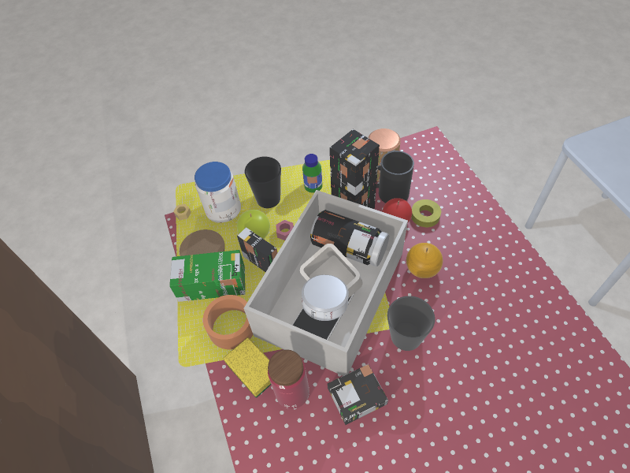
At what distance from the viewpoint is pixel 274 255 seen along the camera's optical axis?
1019mm

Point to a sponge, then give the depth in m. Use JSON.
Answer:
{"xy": [250, 366], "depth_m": 0.923}

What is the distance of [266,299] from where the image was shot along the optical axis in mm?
963

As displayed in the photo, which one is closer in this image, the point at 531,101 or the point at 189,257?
the point at 189,257

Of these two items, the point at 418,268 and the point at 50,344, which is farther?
the point at 50,344

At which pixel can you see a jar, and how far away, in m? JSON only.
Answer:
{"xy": [350, 237], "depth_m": 0.981}

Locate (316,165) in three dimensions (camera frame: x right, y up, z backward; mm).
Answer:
(3, 161, -1132)

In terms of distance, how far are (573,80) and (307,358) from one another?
2304 millimetres

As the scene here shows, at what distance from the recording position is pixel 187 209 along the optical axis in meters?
1.16

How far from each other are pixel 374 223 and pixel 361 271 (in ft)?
0.35

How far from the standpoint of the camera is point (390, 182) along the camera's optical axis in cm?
109.8

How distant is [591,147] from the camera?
5.386 feet

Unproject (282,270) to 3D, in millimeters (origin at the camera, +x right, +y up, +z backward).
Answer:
(-65, -66, -991)

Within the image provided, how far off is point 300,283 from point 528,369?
46.6 centimetres

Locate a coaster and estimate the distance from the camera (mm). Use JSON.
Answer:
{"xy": [201, 243], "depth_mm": 1119}

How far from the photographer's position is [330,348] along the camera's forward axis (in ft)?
2.80

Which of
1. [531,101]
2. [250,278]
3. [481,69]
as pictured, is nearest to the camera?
[250,278]

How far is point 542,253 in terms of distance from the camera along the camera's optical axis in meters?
1.95

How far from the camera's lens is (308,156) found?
1.13 meters

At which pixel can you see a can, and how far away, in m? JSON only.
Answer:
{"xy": [324, 297], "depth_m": 0.891}

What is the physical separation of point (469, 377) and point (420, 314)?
143 millimetres
